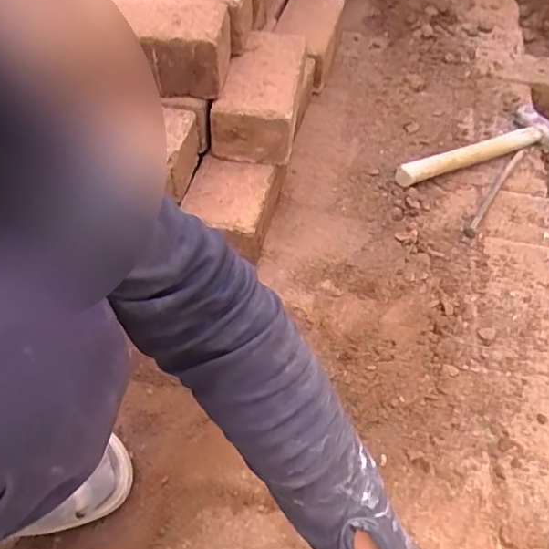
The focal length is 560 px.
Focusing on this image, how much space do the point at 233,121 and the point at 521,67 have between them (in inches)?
27.29

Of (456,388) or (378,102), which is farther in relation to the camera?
(378,102)

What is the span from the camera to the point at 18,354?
188 mm

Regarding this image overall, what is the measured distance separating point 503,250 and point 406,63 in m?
0.463

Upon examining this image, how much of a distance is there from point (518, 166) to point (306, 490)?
749mm

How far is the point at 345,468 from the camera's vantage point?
31.8 cm

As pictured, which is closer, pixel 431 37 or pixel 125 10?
pixel 125 10

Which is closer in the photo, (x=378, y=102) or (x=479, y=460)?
(x=479, y=460)

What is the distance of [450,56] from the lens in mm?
1091

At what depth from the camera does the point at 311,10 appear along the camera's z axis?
3.360ft

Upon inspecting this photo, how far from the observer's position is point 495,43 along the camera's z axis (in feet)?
3.764

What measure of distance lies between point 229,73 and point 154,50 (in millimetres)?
124

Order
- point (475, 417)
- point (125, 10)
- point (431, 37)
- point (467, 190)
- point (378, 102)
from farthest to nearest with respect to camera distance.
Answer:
1. point (431, 37)
2. point (378, 102)
3. point (467, 190)
4. point (125, 10)
5. point (475, 417)

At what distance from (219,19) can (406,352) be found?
0.458 metres

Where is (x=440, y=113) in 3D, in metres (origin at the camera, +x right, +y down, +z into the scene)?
(0.292, -0.282, 0.981)

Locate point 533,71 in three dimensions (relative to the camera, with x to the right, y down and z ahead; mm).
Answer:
(508, -399, 1102)

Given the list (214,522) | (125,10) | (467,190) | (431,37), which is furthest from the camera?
(431,37)

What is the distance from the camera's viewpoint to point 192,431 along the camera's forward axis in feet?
1.966

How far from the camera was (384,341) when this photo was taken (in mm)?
665

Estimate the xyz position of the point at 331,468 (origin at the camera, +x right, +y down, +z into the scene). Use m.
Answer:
(0.032, 0.109, 0.314)

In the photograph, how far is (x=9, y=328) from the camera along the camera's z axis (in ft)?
0.621

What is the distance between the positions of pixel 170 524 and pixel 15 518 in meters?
0.347

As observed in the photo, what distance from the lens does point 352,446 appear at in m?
0.325
